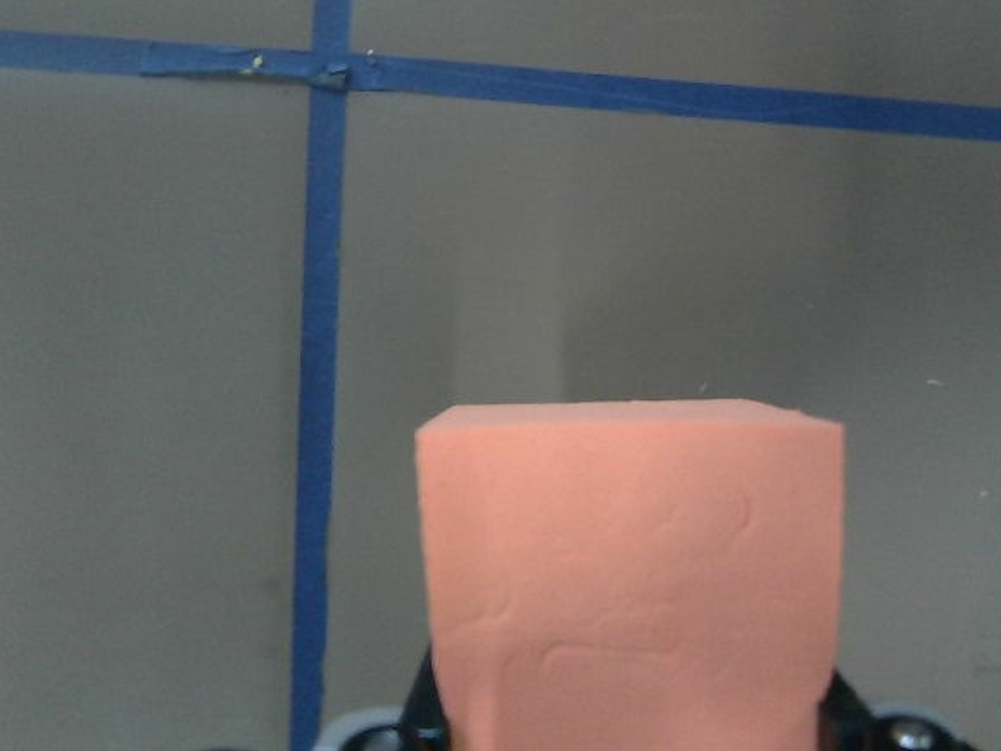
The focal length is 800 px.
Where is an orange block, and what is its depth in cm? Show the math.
Pixel: (634, 556)
Edge pixels: (428, 590), (837, 590)
Size in pixels = 837 − 428 = 409 px
True size ≈ 6.3 cm
Distance from the camera = focal length × true size ÷ size in pixels = 800 × 6.3 ÷ 409 = 12.3 cm
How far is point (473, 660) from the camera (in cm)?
12.2
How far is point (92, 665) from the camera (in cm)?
23.2
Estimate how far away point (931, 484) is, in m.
0.247
